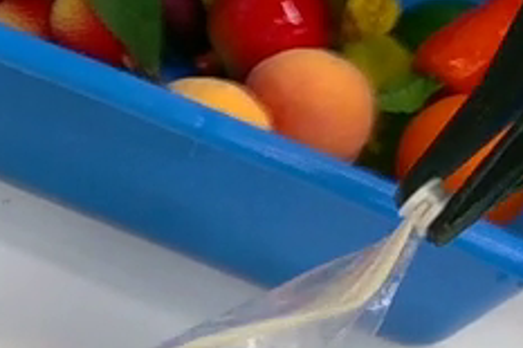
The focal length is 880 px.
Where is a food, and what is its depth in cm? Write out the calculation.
Position in the image: (319, 102)
Edge pixels: (257, 68), (374, 126)
Span in the image = sqrt((374 - 257)^2 + (126 - 68)^2) = 131 px
Actual span ≈ 7.2 cm
Distance from the camera = focal length * actual span / span in the image = 880 * 7.2 / 131 = 48.4 cm
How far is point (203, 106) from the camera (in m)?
0.38
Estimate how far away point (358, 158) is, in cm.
51.1
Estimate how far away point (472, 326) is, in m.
0.51
